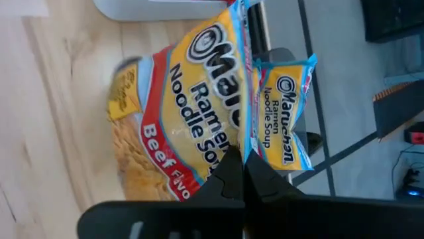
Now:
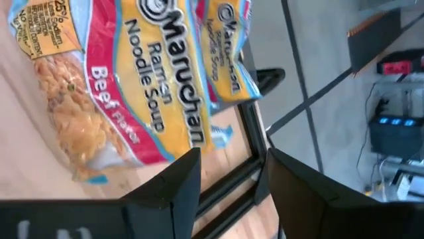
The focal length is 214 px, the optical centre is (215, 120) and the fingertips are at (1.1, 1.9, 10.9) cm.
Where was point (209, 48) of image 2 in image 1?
[264, 114]
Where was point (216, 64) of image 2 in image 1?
[269, 131]
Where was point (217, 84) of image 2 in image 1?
[268, 151]
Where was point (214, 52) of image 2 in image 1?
[269, 119]
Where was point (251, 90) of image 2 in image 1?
[304, 162]
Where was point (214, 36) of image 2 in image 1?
[270, 104]
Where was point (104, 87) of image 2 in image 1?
[157, 147]
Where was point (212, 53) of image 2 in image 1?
[266, 119]
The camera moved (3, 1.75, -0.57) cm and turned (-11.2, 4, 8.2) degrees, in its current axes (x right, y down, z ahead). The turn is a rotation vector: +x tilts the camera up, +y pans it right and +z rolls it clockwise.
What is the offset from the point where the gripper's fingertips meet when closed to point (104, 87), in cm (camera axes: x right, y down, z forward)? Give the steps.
Match in image 1: (157, 147)
Lens distortion: small
Without the rotation = (157, 147) rotated by (11.2, -4, -8.2) degrees = (143, 114)
Parallax in x = 143 − 104 = 39 px
Pixels from centre = 143 − 215 = -72 px
Depth = (focal length × move right − pixels from centre × move ahead) / parallax = (214 × 3 − (-72) × (-0.57)) / 39 = (642 − 41.04) / 39 = 600.96 / 39 = 15.4 cm
Right of the camera = (x − centre x) × depth / focal length = (104 − 215) × 15.4 / 214 = -8.0 cm
Down from the camera = (y − centre y) × depth / focal length = (87 − 120) × 15.4 / 214 = -2.4 cm
From the fingertips = (right, down, depth) − fingertips = (-8.0, -2.4, 15.4) − (1.1, 1.9, 10.9) = (-9.1, -4.3, 4.5) cm
Is that point where the fingertips would close? no
